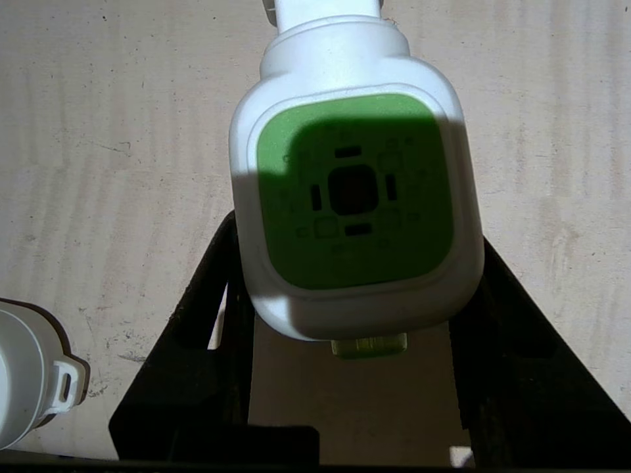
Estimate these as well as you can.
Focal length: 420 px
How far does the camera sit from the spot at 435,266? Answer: 8.2 centimetres from the camera.
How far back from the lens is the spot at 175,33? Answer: It's 16.4 centimetres away.
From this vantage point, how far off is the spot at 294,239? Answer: Its depth is about 8.3 centimetres.
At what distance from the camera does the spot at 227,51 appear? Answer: Roughly 16.3 centimetres from the viewpoint.
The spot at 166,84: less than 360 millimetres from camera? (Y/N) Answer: Y
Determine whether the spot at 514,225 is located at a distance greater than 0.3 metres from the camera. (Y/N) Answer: N
